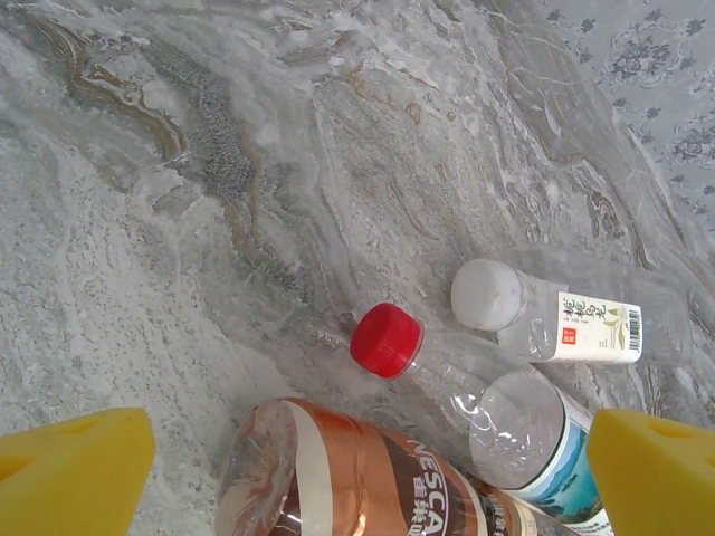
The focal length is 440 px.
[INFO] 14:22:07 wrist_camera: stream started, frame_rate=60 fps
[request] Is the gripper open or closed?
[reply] The gripper is open, with its two yellow fingers wide apart.
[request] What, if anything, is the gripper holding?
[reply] The gripper isn't holding anything.
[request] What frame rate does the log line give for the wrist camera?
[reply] 60 fps
[request] So how far away from us is the surface at (291, 201) in this picture? I need it in cm.
[reply] about 23.2 cm
[request] Find the distance between the copper-brown bottle at (369, 481) and the camera. I need it in cm.
[reply] about 15.4 cm
[request] Give an estimate of the distance between the copper-brown bottle at (369, 481) and the surface at (311, 204). I need it in cm.
[reply] about 14.1 cm
[request] What is the Euclidean distance between the surface at (205, 322) and the surface at (280, 280)? I need it in cm.
[reply] about 4.2 cm
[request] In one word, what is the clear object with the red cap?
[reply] Bottle
